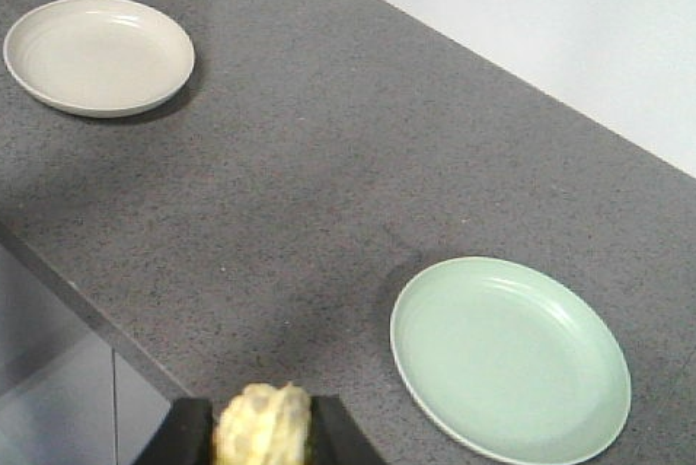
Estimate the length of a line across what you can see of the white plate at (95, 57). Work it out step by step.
Physical size ≈ 19.2 cm
Edge pixels: (5, 57), (194, 57)
Size in the image = 194 − 5 = 189 px
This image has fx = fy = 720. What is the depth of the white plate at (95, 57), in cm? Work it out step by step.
Depth = focal length × physical size ÷ size in the image = 720 × 19.2 ÷ 189 = 73.1 cm
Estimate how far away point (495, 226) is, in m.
0.71
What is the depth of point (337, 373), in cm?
58.1
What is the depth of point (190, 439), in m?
0.10
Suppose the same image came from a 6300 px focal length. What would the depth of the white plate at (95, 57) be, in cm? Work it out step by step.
Depth = focal length × physical size ÷ size in the image = 6300 × 19.2 ÷ 189 = 640.0 cm
